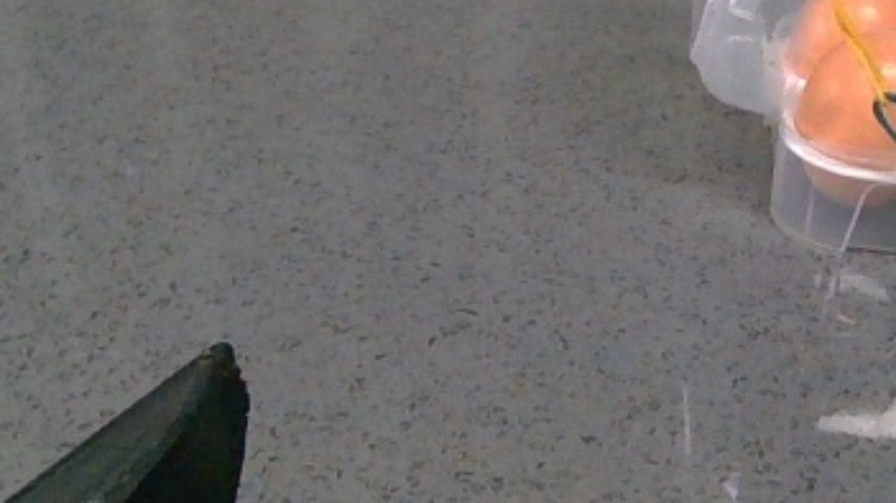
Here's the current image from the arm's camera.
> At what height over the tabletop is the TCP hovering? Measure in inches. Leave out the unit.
4.6
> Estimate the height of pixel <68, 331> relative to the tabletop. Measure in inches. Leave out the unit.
0.0
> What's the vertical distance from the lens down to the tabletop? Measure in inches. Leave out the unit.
7.5
